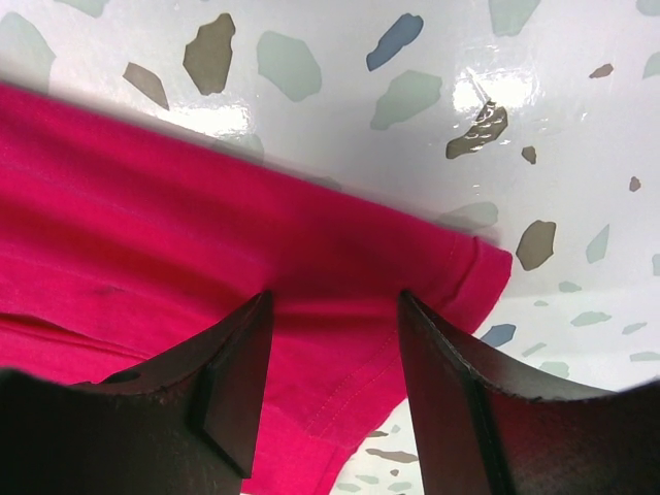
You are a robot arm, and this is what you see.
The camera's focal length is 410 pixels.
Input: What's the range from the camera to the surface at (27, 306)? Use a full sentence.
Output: Seen from the camera, the surface at (27, 306) lies at a depth of 160 millimetres.
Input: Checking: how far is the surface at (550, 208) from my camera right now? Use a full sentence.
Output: Relative to the camera, the surface at (550, 208) sits at a depth of 126 millimetres.
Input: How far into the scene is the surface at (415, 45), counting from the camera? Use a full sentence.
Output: The surface at (415, 45) lies at roughly 99 millimetres from the camera.
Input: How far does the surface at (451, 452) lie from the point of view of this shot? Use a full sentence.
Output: As far as I can tell, the surface at (451, 452) is 81 millimetres from the camera.
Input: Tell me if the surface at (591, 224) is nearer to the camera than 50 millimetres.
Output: Nope.
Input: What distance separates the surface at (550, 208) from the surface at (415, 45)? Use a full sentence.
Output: The Euclidean distance from the surface at (550, 208) to the surface at (415, 45) measures 66 millimetres.
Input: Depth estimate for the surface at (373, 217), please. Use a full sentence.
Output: The surface at (373, 217) has a depth from the camera of 130 millimetres.
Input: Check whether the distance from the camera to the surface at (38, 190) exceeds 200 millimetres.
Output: Nope.
